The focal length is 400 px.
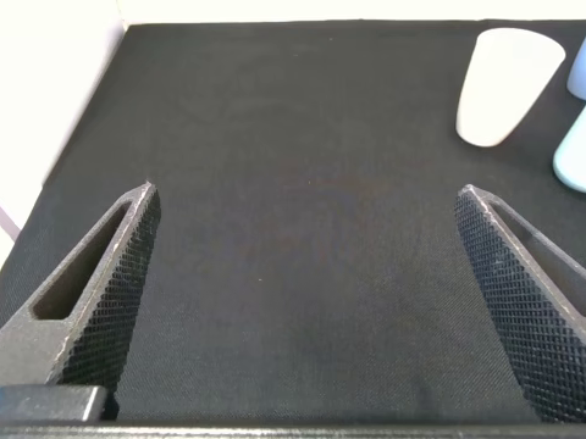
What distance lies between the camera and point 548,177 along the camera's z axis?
427 mm

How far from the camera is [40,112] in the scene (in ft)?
1.441

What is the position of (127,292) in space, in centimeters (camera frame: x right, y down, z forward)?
(-4.1, 1.8, 9.6)

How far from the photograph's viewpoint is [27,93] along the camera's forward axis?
417 mm

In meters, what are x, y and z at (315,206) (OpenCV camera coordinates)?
(0.022, -0.013, 0.399)

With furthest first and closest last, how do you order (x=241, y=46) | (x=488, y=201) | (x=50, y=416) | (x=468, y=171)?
1. (x=241, y=46)
2. (x=468, y=171)
3. (x=488, y=201)
4. (x=50, y=416)

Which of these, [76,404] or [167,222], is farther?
[167,222]

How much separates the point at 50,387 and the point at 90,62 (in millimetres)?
603

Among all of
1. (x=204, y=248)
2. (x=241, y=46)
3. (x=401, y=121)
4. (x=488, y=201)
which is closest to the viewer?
(x=488, y=201)

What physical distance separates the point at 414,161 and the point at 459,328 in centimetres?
19.7

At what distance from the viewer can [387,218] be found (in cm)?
39.0

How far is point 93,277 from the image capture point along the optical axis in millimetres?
86

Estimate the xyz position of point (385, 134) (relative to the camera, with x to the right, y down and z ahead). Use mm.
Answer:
(109, -101, 476)

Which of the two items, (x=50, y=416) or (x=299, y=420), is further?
(x=299, y=420)

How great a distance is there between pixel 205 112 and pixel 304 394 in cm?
36.6

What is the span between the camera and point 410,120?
0.495m

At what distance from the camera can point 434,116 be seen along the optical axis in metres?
0.501

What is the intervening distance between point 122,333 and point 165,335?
235 millimetres

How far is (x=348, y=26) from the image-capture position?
0.674 m

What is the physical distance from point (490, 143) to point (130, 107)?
0.447 metres

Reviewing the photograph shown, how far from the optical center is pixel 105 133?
478 mm

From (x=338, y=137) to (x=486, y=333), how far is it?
26.3 cm

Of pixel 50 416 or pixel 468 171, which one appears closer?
pixel 50 416
